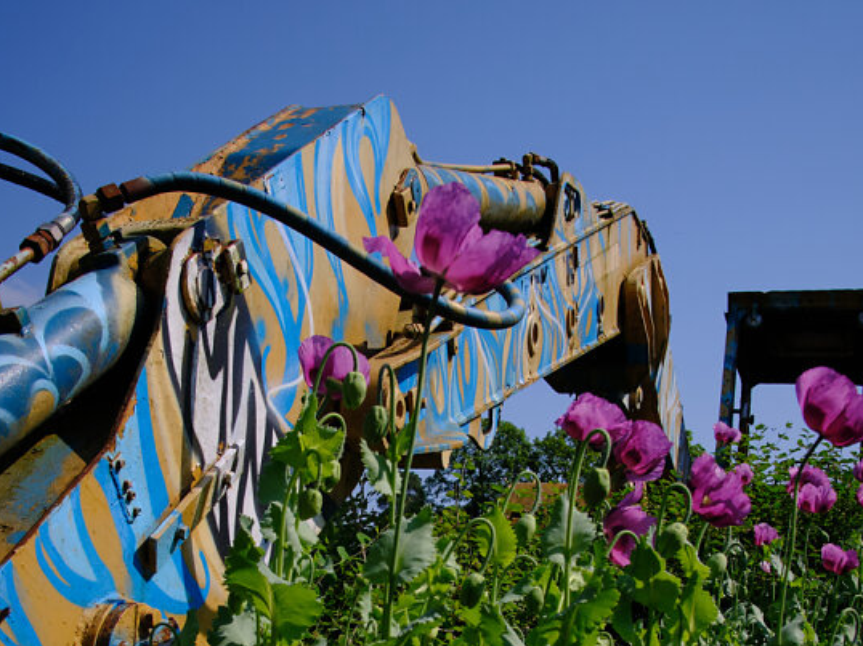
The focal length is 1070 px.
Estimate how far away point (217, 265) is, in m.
1.739
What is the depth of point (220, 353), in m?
1.768
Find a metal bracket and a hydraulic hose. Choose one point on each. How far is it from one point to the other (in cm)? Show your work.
Metal bracket: pixel (186, 512), depth ≈ 166.4 cm
Hydraulic hose: pixel (302, 228), depth ≈ 165.7 cm
Offset across the image ≈ 47.5 cm
Depth offset = 166.4 - 165.7 = 0.7 cm
Total distance = sqrt(offset across the image^2 + depth offset^2) = sqrt(47.5^2 + 0.7^2) = 47.5 cm
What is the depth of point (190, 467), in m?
1.685
